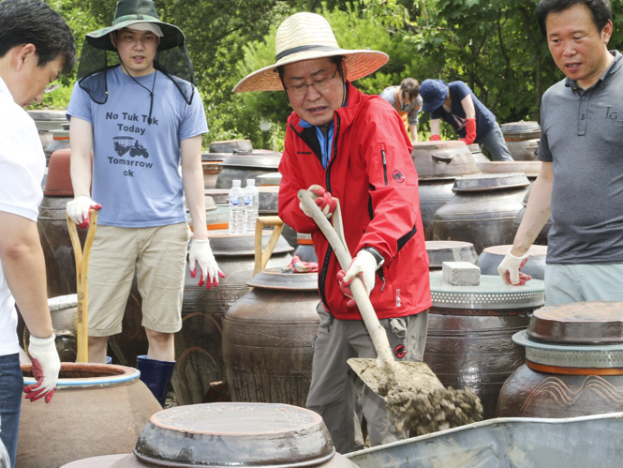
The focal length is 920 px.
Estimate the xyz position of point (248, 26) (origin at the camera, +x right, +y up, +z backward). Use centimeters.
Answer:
(-206, 678, -3006)

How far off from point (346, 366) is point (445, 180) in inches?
183

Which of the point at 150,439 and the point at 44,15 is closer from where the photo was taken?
the point at 150,439

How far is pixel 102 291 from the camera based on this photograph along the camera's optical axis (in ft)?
15.0

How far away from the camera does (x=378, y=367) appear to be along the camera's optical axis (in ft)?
10.2

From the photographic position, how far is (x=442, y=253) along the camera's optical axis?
571 cm

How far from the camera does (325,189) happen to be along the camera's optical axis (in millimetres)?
3433

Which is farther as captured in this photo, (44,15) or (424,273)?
(424,273)

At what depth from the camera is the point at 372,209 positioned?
131 inches

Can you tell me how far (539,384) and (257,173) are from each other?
621 centimetres

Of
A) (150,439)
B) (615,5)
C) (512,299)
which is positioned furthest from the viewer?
(615,5)

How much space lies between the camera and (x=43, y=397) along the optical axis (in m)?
3.13

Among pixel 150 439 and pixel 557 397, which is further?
pixel 557 397

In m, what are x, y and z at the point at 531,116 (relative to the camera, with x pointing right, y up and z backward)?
(4.22, 2.25, -17.57)

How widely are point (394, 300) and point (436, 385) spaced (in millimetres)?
382

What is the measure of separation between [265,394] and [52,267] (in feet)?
8.25

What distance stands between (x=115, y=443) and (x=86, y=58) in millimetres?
2279

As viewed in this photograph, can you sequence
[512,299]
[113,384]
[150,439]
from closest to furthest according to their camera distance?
[150,439] → [113,384] → [512,299]

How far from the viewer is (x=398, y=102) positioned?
10479mm

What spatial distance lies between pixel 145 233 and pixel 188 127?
59cm

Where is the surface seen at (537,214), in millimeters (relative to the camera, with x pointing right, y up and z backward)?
(1022, 89, -4147)

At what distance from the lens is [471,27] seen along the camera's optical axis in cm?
1518

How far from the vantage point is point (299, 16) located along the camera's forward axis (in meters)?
3.55
